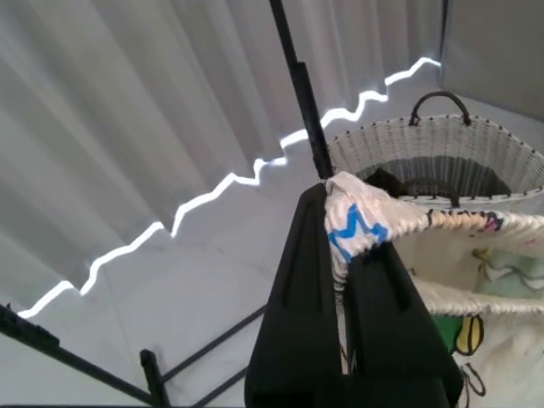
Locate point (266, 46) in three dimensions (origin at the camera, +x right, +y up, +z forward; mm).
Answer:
(-18, 590, 1415)

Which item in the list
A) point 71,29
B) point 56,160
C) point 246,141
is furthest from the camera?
point 246,141

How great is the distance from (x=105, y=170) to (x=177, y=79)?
1.358 feet

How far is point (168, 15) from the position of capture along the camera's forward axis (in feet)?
3.960

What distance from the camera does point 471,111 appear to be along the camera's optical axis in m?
1.554

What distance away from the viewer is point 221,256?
142.4 cm

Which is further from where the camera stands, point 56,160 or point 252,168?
point 252,168

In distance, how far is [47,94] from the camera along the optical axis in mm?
1172

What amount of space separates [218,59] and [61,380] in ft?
3.933

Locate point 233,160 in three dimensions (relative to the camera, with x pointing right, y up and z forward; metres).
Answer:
(-0.155, 0.184, 1.604)

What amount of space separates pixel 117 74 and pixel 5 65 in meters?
0.288

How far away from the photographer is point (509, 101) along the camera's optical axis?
1458 millimetres

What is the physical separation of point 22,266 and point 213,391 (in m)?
0.860

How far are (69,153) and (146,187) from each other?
0.286 meters

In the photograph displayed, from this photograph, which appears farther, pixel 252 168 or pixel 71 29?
pixel 252 168

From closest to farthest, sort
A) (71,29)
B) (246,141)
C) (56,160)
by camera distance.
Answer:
1. (71,29)
2. (56,160)
3. (246,141)

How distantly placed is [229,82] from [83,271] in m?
0.926

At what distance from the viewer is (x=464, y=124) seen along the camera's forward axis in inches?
35.65

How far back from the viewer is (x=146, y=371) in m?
1.144

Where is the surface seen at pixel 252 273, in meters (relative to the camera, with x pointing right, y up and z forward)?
(-0.064, -0.246, 1.328)

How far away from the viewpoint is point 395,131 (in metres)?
0.990

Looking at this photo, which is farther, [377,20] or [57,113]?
[377,20]

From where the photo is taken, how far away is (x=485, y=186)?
0.968m
